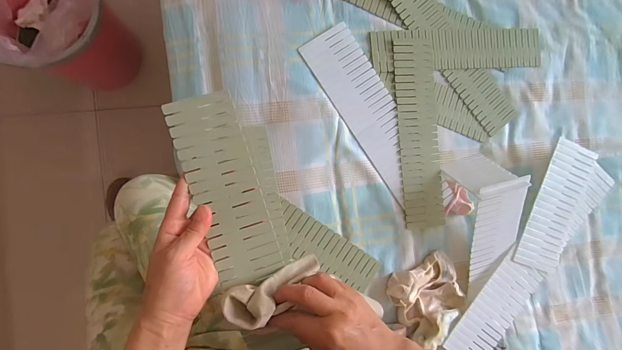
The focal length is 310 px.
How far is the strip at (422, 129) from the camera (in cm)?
52.6
